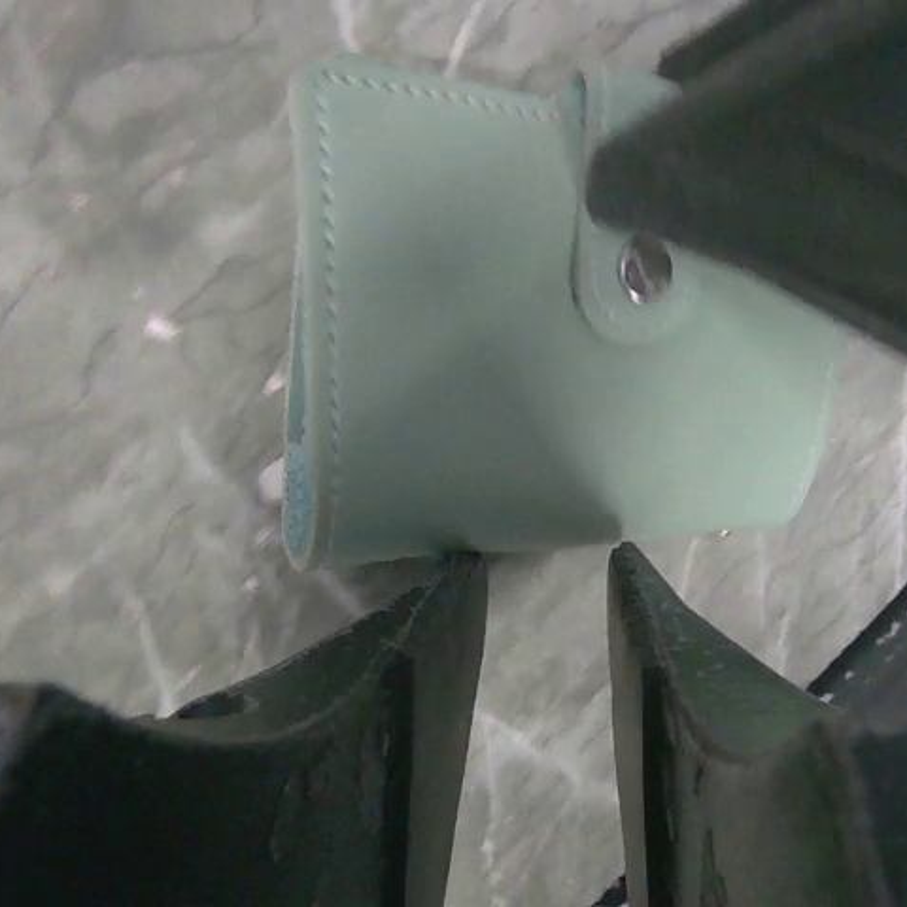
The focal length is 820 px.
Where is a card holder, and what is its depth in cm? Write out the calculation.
Pixel: (531, 378)
Opposite edges: (559, 546), (568, 83)
Apparent span = √((568 − 559)² + (546 − 83)²) = 463 px
Actual span ≈ 7.6 cm
Distance = focal length × actual span ÷ apparent span = 820 × 7.6 ÷ 463 = 13.5 cm
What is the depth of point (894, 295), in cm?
11.0
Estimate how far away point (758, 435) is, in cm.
15.8
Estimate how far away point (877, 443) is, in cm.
20.6
